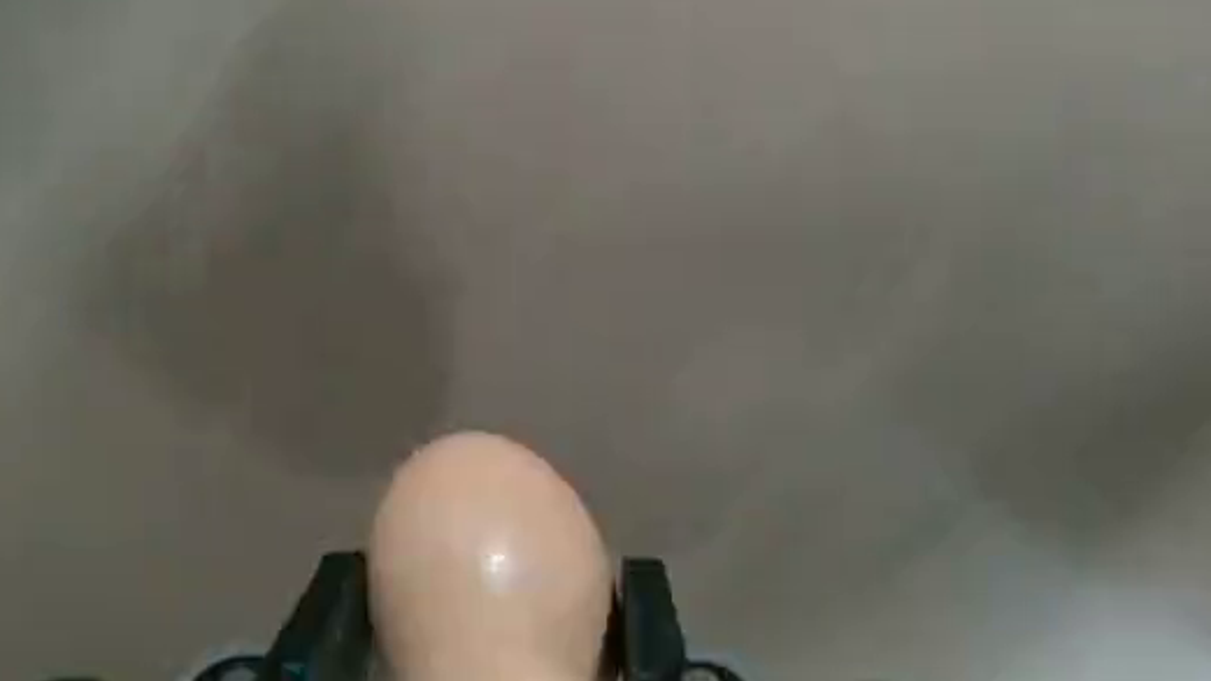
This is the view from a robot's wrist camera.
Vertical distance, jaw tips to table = 4 centimetres.
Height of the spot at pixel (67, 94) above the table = 0 centimetres.
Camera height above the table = 18 centimetres.
